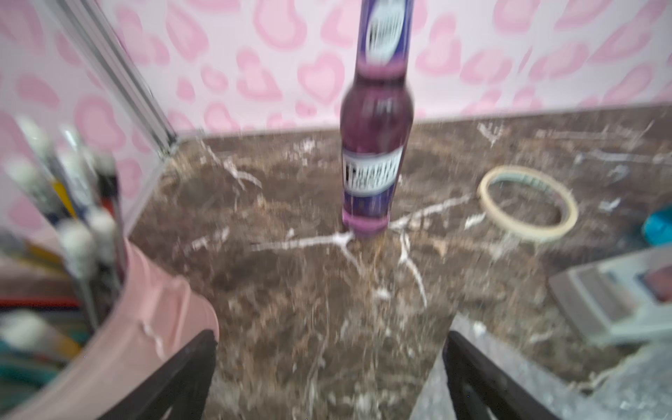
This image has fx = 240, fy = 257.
- In the picture, is the bottle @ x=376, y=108 further left or further right than the pale tape roll?
= left
- relative to the bottle, is the pale tape roll down or up in the photo
= down
- Versus the bottle, is the pale tape roll closer or farther in camera depth?
= farther
